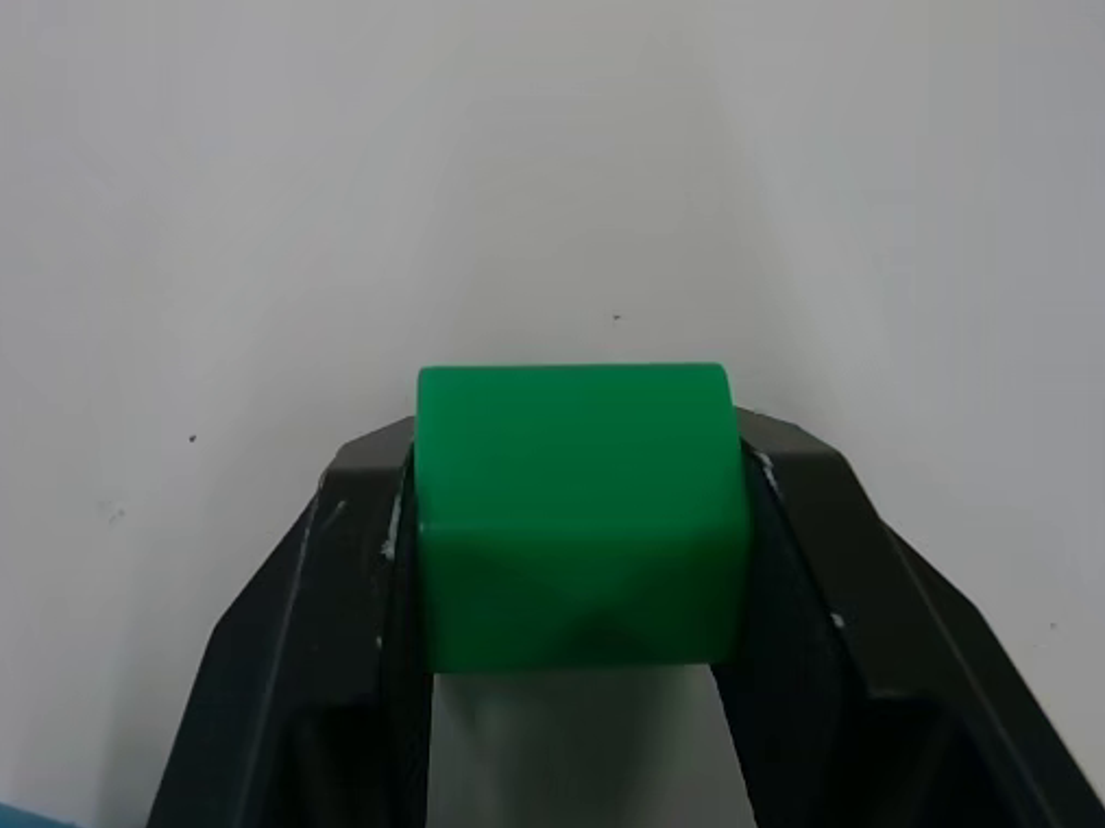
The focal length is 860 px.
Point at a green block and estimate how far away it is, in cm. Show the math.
Position in the image: (585, 519)
Edges: (419, 521), (746, 509)
Span in the image = √((746 - 419)² + (521 - 509)²) = 327 px
Real span ≈ 2.8 cm
Distance from the camera = focal length × real span / span in the image = 860 × 2.8 / 327 = 7.4 cm
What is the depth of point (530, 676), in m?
0.096
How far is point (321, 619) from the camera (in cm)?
6.2
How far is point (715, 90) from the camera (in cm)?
14.7
